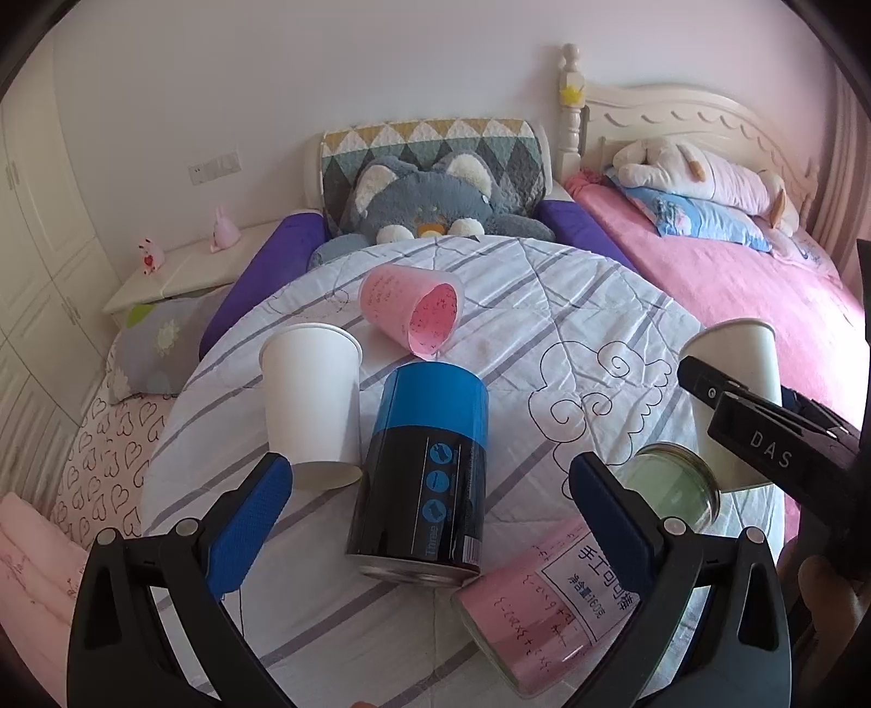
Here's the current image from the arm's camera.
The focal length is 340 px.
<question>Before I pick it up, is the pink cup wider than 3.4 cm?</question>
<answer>Yes</answer>
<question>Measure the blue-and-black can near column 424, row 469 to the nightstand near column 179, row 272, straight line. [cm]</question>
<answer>130.5 cm</answer>
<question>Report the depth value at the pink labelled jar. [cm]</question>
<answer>8.9 cm</answer>
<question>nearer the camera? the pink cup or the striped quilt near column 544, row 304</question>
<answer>The pink cup</answer>
